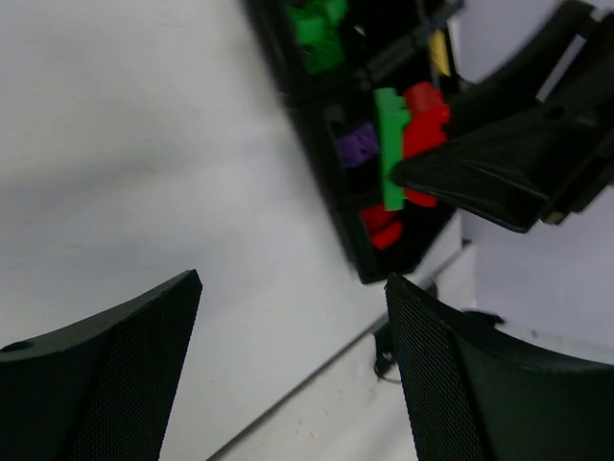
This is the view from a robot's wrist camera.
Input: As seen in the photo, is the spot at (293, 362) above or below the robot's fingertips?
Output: below
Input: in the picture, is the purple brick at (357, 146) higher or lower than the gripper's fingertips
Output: higher
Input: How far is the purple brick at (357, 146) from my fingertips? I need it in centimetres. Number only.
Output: 28.3
